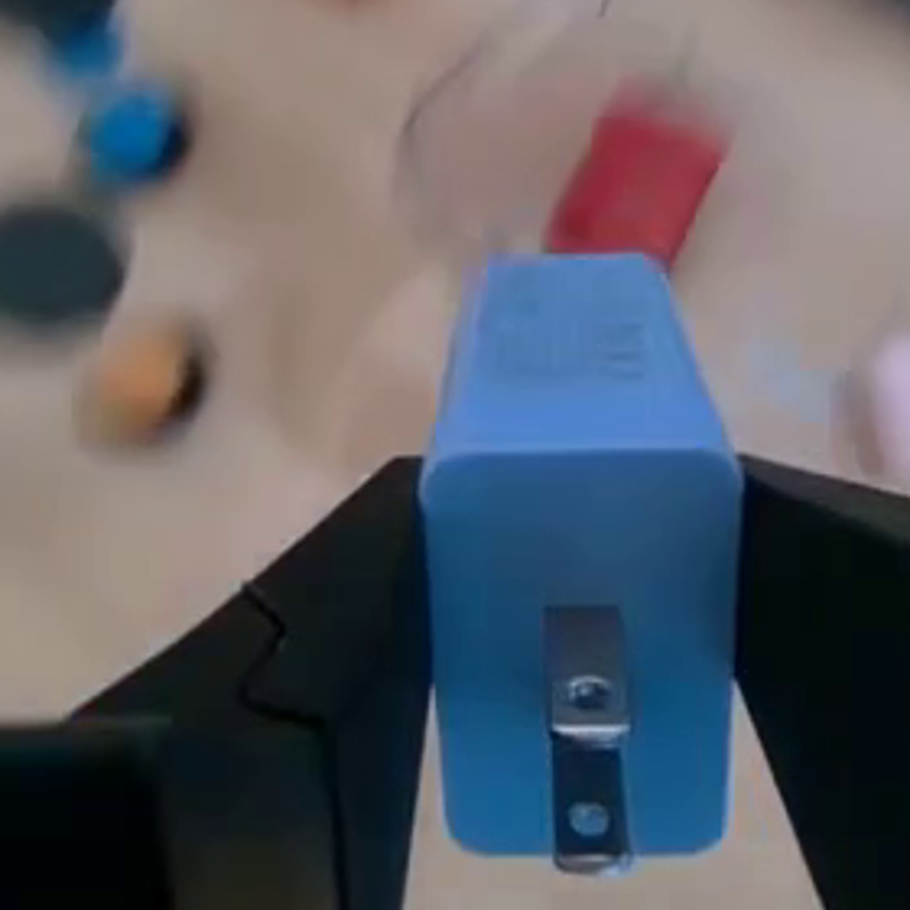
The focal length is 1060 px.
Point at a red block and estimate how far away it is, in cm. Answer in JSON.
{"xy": [632, 177], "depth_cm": 36.7}
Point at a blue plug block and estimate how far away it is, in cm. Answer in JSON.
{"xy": [580, 544], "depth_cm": 9.1}
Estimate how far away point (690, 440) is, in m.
0.090
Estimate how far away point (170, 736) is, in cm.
3.9
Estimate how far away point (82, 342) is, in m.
0.379
